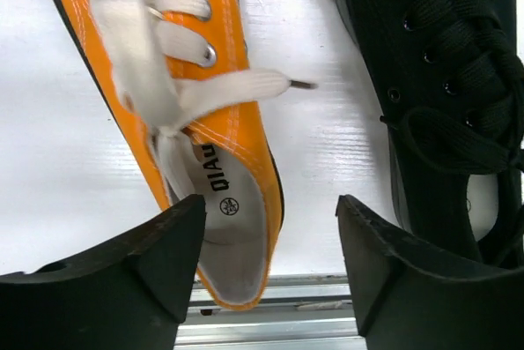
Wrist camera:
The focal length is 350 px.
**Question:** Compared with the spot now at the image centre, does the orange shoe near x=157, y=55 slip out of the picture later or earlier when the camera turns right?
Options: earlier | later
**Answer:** earlier

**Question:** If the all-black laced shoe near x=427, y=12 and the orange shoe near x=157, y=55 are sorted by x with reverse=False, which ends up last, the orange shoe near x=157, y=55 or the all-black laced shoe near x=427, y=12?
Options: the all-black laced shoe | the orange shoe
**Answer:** the all-black laced shoe

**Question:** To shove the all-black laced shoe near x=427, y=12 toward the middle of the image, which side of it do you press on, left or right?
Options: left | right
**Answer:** right

